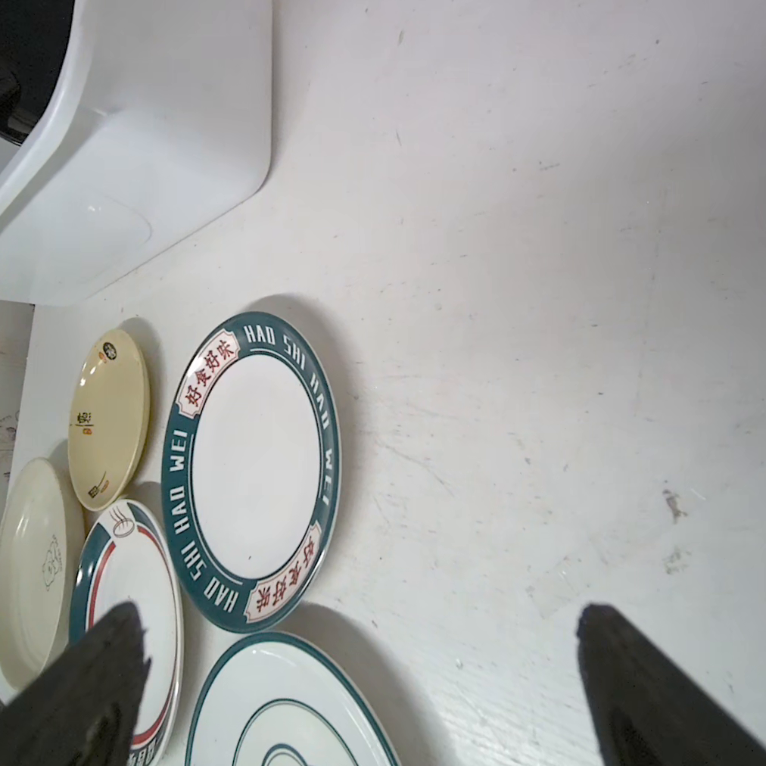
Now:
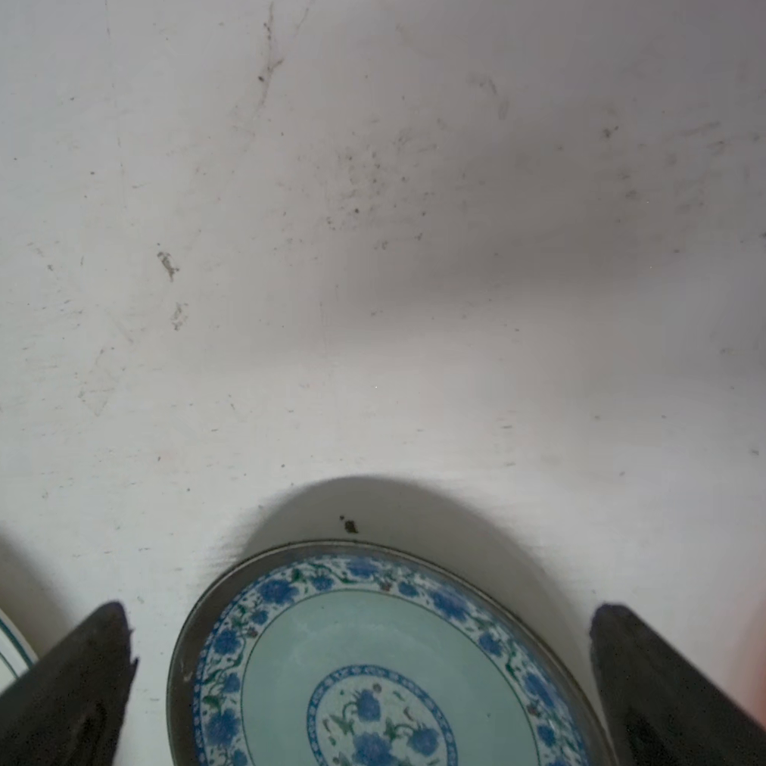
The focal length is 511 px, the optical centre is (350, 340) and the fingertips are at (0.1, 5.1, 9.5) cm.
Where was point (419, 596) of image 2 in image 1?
out of view
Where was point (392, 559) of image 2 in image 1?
out of view
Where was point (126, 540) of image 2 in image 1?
[541, 759]
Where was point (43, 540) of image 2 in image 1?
[444, 707]
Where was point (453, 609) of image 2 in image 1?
out of view
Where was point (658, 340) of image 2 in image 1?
out of view
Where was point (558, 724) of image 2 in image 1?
out of view
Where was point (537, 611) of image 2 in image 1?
out of view
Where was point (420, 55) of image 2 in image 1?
out of view
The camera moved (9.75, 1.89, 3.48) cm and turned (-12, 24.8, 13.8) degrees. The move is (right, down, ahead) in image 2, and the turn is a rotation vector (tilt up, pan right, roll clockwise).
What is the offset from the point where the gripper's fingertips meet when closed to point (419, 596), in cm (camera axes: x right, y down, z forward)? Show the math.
Same point in image 1: out of view, so can't triangulate
Estimated depth ≈ 16.1 cm
Right of the camera ≈ 2.2 cm
Down from the camera ≈ 7.5 cm
From the fingertips = (right, down, depth) - fingertips = (2.2, 7.5, 16.1) - (0.1, 5.1, 9.5) = (2.1, 2.4, 6.6) cm
Is that point where the fingertips would close? no
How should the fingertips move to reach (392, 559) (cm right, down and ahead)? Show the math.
Same point in image 1: out of view, so can't triangulate
Estimated depth ≈ 16.0 cm
Right of the camera ≈ 1.3 cm
Down from the camera ≈ 6.4 cm
From the fingertips = (right, down, depth) - fingertips = (1.3, 6.4, 16.0) - (0.1, 5.1, 9.5) = (1.2, 1.3, 6.5) cm
Is that point where the fingertips would close? no
